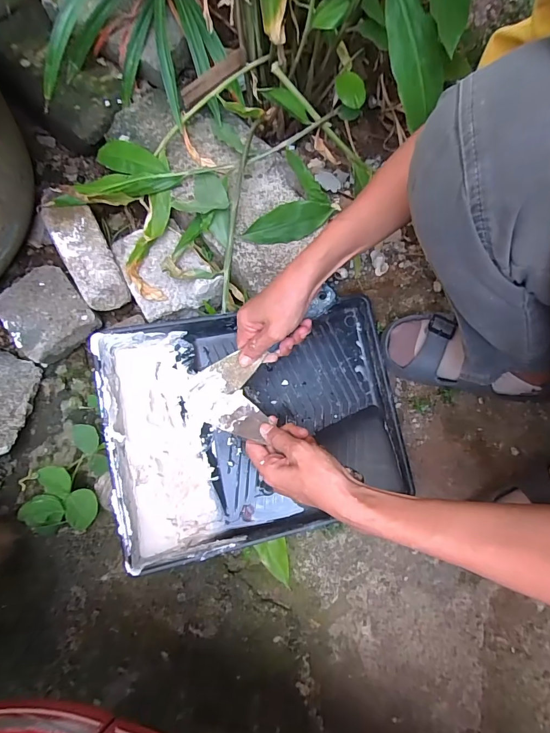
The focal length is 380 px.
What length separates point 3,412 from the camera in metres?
0.518

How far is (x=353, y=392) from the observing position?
1.721ft

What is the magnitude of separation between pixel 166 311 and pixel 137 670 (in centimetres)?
44.7

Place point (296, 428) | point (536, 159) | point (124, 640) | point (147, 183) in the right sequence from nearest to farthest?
point (536, 159) → point (296, 428) → point (124, 640) → point (147, 183)

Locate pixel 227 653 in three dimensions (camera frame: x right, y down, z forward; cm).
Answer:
(-5.7, 34.5, 45.2)

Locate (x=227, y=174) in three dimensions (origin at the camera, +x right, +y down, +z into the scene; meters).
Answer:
(-0.065, -0.266, 0.541)

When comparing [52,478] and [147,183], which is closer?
[52,478]

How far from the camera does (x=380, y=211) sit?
352 millimetres

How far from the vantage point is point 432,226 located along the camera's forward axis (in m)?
0.246

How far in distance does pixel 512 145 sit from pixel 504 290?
92mm

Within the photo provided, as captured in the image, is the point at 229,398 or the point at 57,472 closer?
the point at 229,398

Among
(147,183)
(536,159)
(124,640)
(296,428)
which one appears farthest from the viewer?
(147,183)

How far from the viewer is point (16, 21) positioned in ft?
2.054

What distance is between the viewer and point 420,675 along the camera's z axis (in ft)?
1.490

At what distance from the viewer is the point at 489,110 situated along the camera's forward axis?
0.637 feet

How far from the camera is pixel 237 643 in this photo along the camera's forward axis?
17.90 inches

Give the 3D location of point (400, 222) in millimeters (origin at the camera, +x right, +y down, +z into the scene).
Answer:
(121, -139, 370)

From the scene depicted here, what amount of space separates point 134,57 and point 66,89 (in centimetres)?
12.8

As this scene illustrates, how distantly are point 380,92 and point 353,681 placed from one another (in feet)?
2.758

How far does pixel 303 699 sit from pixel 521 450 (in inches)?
16.72

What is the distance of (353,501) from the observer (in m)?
0.328

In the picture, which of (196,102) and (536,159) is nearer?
(536,159)

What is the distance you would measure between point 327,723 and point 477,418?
0.429 m
